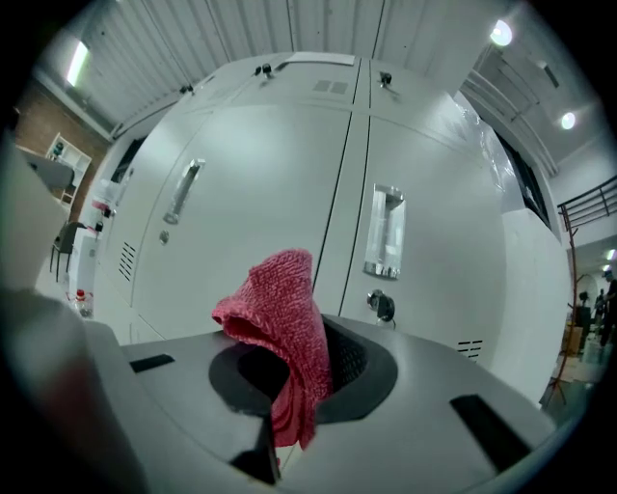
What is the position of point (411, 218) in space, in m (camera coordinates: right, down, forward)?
(0.123, -0.031, 0.153)

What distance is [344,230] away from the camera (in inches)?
6.07

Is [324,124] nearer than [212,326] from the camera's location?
No

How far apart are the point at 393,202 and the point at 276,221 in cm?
14.1

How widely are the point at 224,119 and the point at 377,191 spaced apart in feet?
1.021

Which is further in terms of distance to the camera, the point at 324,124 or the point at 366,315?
the point at 324,124

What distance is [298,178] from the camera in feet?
0.556

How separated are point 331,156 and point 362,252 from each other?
12.9cm

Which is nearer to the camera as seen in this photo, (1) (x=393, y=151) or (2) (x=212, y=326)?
(2) (x=212, y=326)

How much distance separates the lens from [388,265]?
0.472 ft

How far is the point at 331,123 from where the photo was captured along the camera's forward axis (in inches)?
7.39

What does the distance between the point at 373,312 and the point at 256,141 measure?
0.895 feet

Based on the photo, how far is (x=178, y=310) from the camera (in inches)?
5.70

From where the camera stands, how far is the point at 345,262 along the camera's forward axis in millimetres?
147

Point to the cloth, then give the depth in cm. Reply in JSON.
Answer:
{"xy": [284, 323], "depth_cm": 5.3}

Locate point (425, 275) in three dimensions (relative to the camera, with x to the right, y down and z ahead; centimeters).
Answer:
(13.4, 3.6, 13.9)

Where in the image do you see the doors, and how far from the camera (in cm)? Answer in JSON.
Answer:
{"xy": [269, 193], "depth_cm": 16.7}

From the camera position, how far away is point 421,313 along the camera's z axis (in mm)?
131

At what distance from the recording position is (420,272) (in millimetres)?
140
